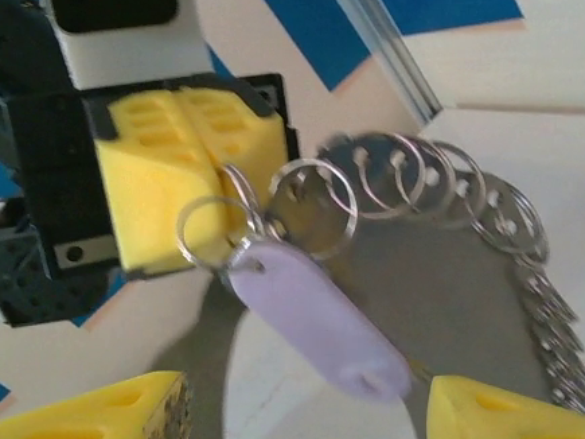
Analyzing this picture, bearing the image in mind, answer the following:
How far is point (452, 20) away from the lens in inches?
28.14

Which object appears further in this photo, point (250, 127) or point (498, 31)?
point (498, 31)

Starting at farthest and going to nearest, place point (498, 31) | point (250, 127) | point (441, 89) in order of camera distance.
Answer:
point (441, 89) > point (498, 31) > point (250, 127)

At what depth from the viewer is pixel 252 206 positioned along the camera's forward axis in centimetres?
12.3

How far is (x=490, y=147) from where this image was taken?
27.49 inches

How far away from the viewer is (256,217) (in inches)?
4.84

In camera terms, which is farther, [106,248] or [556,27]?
[556,27]

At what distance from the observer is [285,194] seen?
0.132 meters

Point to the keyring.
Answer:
(322, 322)

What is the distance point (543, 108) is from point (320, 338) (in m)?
0.688

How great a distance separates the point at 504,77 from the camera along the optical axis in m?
0.715

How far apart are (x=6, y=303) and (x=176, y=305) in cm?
53.9

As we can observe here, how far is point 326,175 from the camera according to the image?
0.449ft

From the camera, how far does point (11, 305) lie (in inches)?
11.23

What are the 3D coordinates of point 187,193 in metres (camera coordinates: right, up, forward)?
(-0.024, 0.006, 0.124)

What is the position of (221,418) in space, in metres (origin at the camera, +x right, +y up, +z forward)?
(-0.084, -0.235, 0.632)

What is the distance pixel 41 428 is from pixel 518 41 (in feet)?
2.304

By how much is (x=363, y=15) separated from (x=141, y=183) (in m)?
0.773
